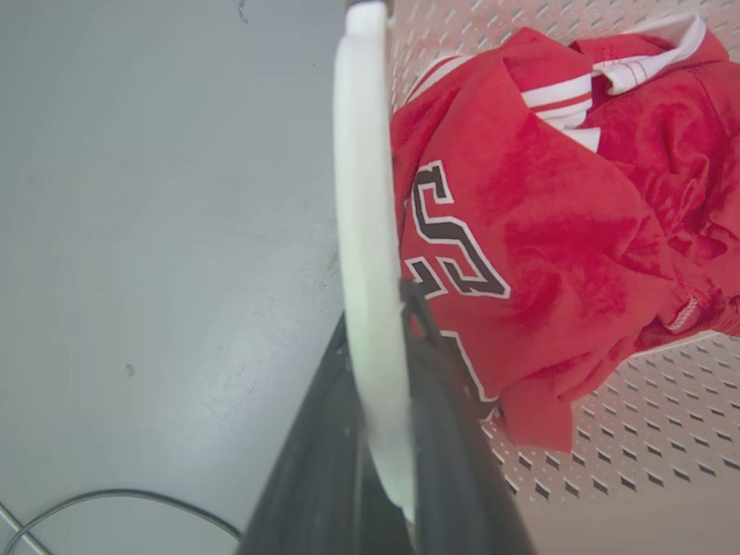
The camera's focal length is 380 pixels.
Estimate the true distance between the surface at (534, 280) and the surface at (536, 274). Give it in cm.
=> 0.3 cm
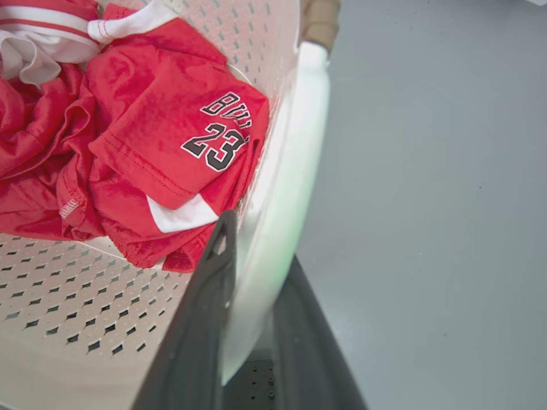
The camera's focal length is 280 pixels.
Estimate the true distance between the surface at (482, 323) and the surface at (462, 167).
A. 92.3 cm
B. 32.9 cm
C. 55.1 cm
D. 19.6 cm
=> D.
